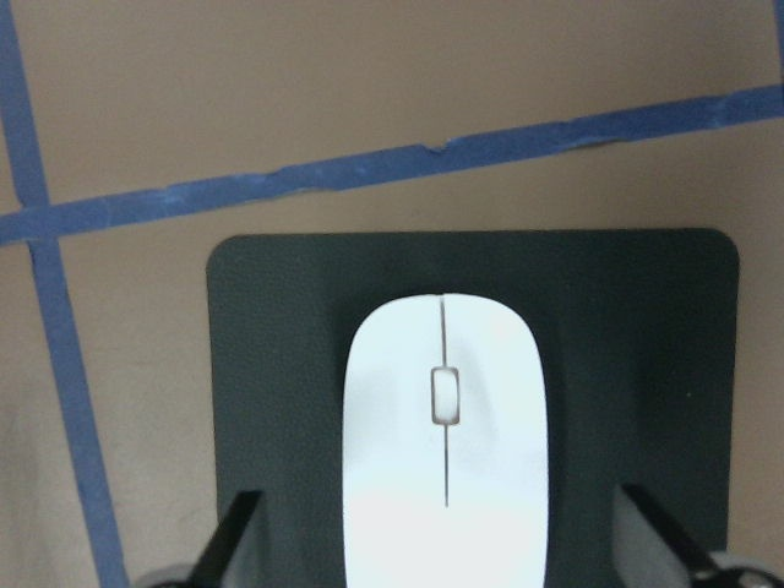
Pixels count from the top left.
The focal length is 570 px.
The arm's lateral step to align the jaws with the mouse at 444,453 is 0.1 inches right.
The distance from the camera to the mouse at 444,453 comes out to 6.8 inches.
